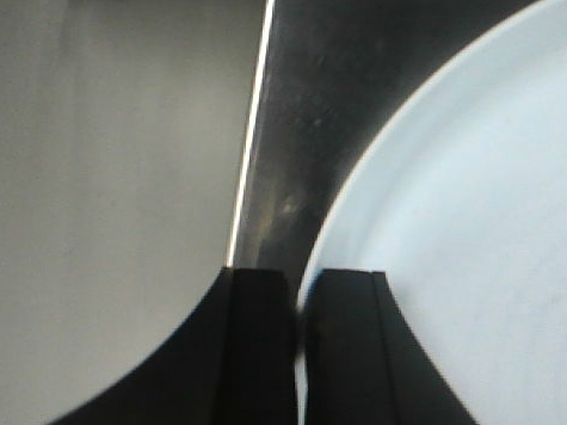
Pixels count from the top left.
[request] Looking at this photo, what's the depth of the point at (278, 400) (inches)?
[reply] 3.4
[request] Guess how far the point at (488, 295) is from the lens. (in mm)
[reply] 135
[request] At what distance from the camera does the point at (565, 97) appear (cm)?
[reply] 13.1
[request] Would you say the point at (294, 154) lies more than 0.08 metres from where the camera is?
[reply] yes
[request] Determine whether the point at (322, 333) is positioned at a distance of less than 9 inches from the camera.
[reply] yes
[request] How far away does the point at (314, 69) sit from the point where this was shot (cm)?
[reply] 14.7
